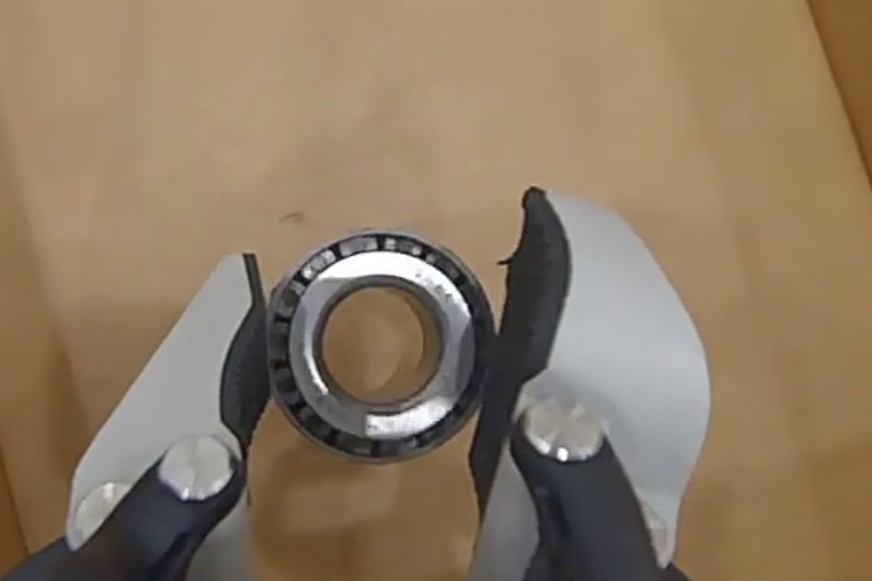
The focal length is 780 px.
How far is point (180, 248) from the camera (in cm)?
16.8
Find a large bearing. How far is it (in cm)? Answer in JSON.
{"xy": [378, 431], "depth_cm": 12.9}
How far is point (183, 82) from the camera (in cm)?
17.0
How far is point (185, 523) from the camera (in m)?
0.08
